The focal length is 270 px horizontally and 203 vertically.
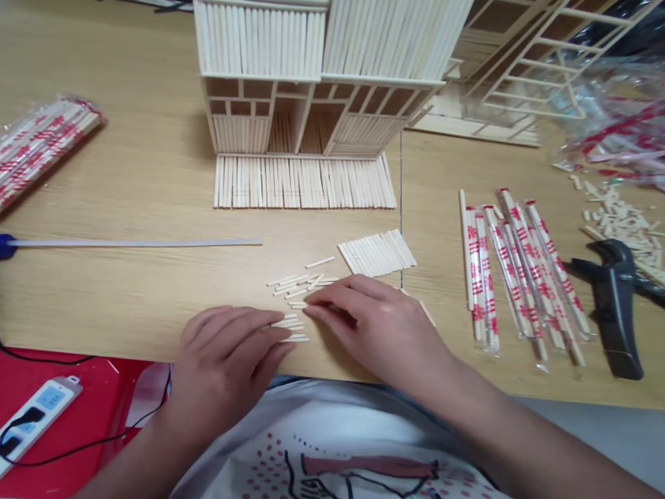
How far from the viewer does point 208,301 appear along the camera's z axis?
24.4cm

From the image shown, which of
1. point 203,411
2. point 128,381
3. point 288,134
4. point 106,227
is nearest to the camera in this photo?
point 203,411

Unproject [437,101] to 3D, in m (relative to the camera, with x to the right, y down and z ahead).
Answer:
(0.138, -0.272, 0.427)

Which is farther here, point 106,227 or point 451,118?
point 451,118

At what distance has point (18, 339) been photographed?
0.176 m

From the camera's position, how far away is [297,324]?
26.1 centimetres

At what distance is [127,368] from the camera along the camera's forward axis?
0.395m

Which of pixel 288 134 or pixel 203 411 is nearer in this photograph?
pixel 203 411

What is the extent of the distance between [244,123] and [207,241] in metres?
0.163

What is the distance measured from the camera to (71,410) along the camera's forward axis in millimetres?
350

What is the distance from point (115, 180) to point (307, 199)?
8.88 inches

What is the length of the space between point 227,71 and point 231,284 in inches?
9.51

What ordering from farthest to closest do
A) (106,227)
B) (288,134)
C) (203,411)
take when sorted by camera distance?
(288,134) > (106,227) > (203,411)

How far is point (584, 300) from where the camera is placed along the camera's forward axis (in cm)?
39.2

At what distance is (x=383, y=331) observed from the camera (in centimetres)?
20.6

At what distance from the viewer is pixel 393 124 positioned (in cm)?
30.1

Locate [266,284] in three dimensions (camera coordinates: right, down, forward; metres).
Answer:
(-0.068, 0.048, 0.267)

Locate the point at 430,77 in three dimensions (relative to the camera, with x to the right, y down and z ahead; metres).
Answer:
(0.076, -0.188, 0.251)

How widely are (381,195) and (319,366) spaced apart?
25.9 cm

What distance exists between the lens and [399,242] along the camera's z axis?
32.8cm

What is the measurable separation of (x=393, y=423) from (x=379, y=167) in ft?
1.232

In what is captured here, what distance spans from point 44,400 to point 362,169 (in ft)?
2.181
